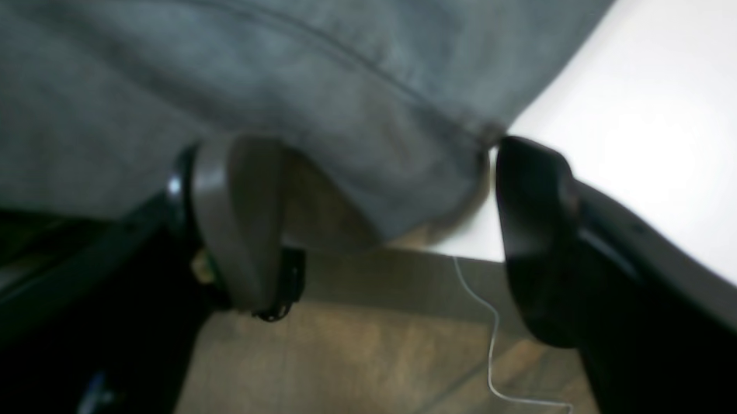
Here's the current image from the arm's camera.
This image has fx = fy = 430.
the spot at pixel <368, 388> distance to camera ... 105.2 cm
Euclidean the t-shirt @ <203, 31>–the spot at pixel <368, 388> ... 106.4 cm
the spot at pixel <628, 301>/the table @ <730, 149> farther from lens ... the table @ <730, 149>
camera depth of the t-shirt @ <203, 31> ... 10.7 cm
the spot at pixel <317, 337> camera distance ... 101.0 cm
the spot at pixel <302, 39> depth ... 10.4 cm
